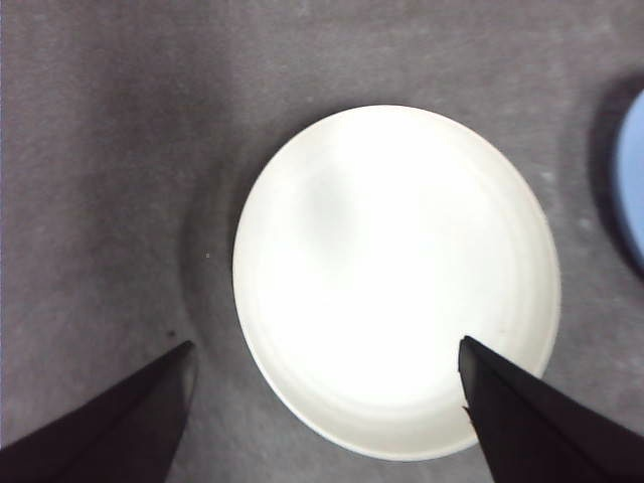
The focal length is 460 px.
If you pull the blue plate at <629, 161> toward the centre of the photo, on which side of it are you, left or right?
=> left
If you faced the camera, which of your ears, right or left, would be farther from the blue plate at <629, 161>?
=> right
